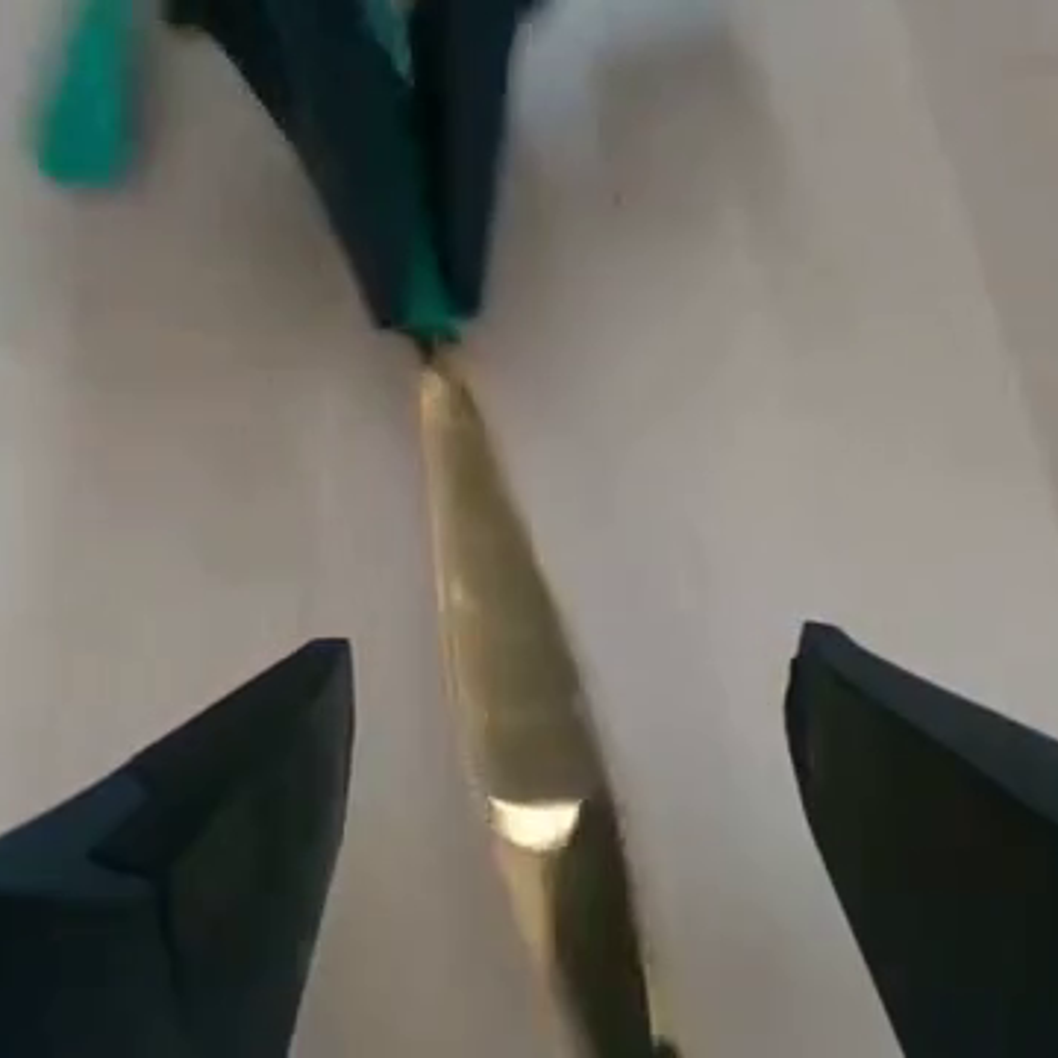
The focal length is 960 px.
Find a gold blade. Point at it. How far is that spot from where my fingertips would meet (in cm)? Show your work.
Where the fingertips would meet: at (579, 694), depth ≈ 10.9 cm
Gold blade: at (515, 686), depth ≈ 16.3 cm
Ahead = object depth - fingertip depth = 16.3 - 10.9 = 5.4 cm
Right of the fingertips ≈ -0.6 cm
Down from the fingertips ≈ 0.8 cm
Straight-line distance = √(ahead² + right² + down²) = √(5.4² + (-0.6)² + 0.8²) = 5.5 cm
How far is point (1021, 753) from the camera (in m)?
0.078
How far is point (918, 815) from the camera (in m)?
0.079
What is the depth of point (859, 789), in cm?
8.8
